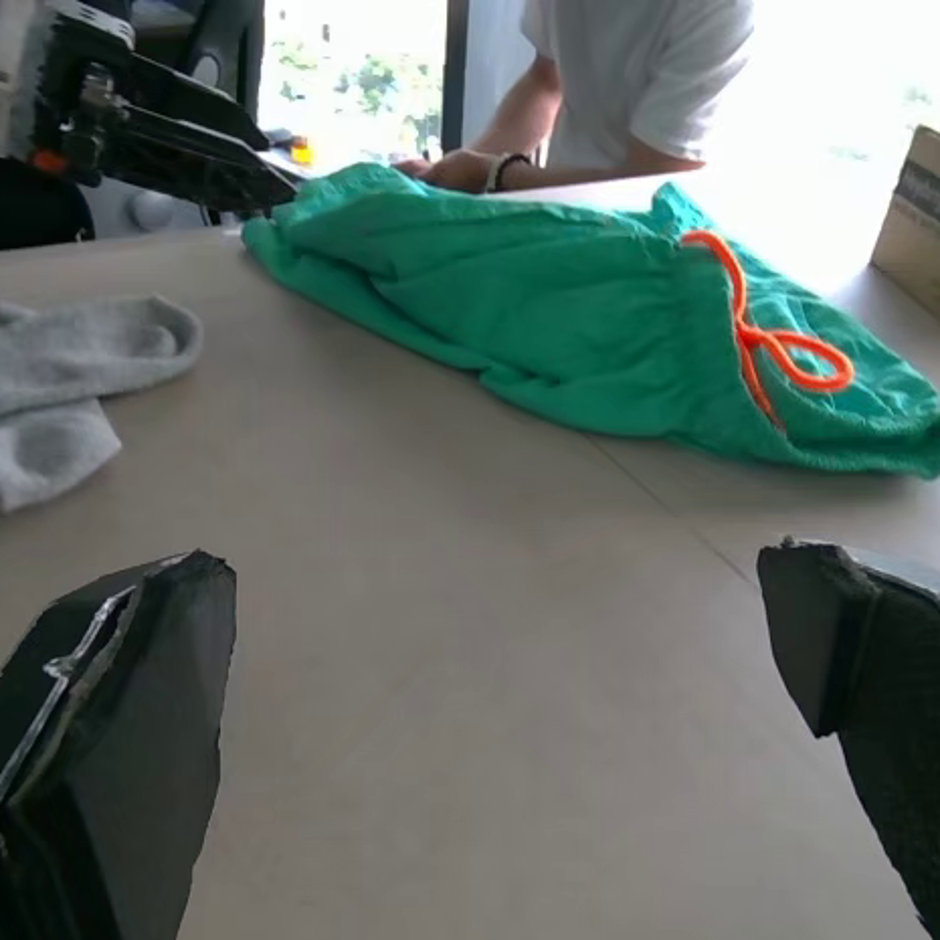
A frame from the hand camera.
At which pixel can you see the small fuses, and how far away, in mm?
No small fuses in this image
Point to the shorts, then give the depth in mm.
(593, 324), 373 millimeters
